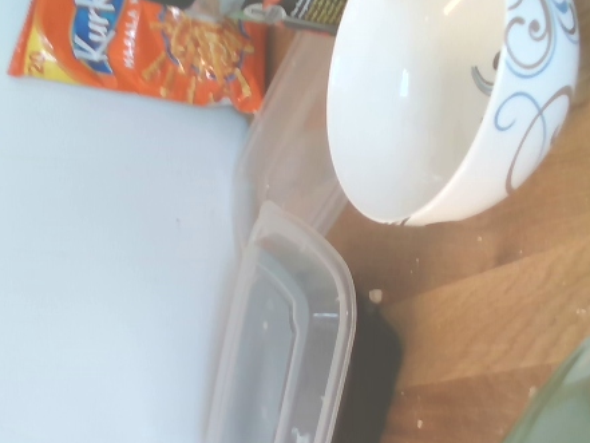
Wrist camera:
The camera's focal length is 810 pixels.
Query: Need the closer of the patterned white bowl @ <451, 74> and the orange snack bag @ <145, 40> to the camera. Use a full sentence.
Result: Looking at the patterned white bowl @ <451, 74> and the orange snack bag @ <145, 40>, what sits nearer the lens is the patterned white bowl.
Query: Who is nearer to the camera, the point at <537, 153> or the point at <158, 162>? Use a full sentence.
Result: Looking at the point at <537, 153> and the point at <158, 162>, what sits nearer the lens is the point at <537, 153>.
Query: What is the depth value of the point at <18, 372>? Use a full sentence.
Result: Measured from the camera, the point at <18, 372> is 57.6 cm away.
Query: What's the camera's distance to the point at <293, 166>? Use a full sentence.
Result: The distance between the lens and the point at <293, 166> is 61.1 cm.
